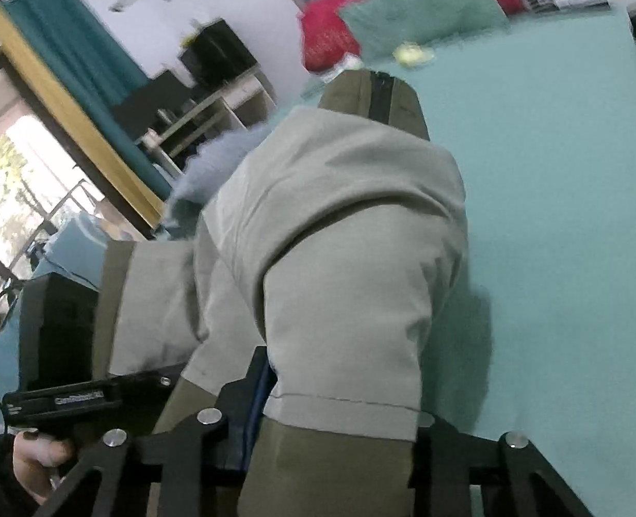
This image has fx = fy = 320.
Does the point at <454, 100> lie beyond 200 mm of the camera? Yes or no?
yes
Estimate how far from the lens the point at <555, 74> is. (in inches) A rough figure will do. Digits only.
12
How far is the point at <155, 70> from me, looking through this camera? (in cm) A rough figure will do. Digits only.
178
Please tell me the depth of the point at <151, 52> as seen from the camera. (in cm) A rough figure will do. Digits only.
174
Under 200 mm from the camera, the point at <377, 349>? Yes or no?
yes
